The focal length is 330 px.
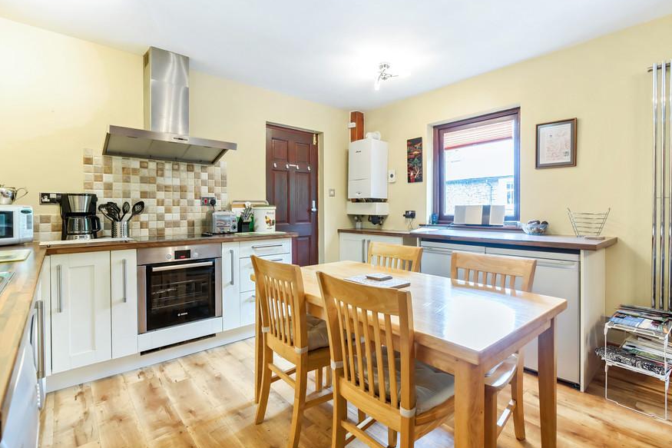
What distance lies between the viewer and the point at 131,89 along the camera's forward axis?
283cm

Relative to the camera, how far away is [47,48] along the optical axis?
248cm

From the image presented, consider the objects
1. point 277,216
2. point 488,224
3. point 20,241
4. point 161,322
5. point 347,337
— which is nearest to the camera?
point 347,337

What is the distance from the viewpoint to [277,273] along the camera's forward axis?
1.58 metres

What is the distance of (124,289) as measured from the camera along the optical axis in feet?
7.66

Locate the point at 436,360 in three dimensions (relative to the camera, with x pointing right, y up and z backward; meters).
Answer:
(0.32, -0.44, -1.08)

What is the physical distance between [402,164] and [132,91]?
112 inches

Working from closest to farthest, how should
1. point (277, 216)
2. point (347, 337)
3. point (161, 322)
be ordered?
point (347, 337) < point (161, 322) < point (277, 216)

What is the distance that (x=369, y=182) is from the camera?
160 inches

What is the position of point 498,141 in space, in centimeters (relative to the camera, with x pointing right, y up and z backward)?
(162, 82, -336)

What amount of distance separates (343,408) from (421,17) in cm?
247

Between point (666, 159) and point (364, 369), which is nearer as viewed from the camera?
point (364, 369)

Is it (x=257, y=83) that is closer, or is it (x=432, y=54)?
(x=432, y=54)

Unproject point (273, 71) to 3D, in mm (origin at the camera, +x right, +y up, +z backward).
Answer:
(-607, 1466, -3234)

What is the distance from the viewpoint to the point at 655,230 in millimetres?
2381

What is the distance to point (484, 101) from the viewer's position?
3319 mm

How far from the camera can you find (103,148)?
105 inches

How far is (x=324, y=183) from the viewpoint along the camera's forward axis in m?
4.18

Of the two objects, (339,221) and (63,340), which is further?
(339,221)

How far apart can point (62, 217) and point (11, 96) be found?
0.91m

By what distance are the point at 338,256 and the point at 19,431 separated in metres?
3.68

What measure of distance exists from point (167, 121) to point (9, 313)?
7.85 feet

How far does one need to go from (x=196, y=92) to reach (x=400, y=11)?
198 centimetres
